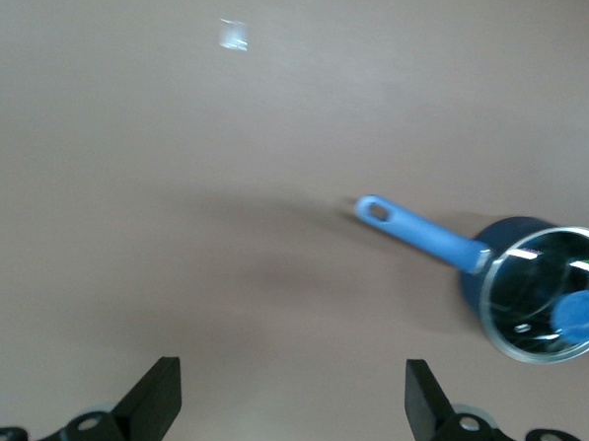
<question>From the camera, how far is the lid seen at column 553, row 298? Give it in m. Format: JSON</question>
<answer>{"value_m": 0.450}</answer>
<question>Does reaching the lid seen at column 553, row 298 mean moving the hand left or right? Format: JSON</question>
<answer>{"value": "right"}</answer>
